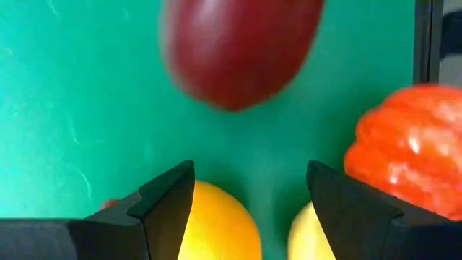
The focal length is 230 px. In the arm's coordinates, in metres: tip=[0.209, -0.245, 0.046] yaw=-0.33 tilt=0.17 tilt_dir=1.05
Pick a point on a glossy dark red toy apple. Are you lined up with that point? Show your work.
Glossy dark red toy apple: at (238, 42)
Where the gripper would land: (244, 146)
Offset right in the image ~ -0.008 m
Offset up in the image ~ 0.055 m
Image right, in the arm's axes = (cos(yaw), sin(yaw)) = (cos(-0.33), sin(-0.33)) = (0.946, -0.324)
Image up, in the arm's axes = (-sin(yaw), cos(yaw)) = (0.324, 0.946)
Move = offset right * image right + offset up * image up = -0.008 * (0.946, -0.324) + 0.055 * (0.324, 0.946) = (0.010, 0.055) m
Target = tip + move = (0.209, -0.245) + (0.010, 0.055) = (0.219, -0.190) m
Length of the move = sqrt(0.010**2 + 0.055**2) = 0.056 m
Lined up (within 0.02 m)? 0.056 >= 0.02, so no
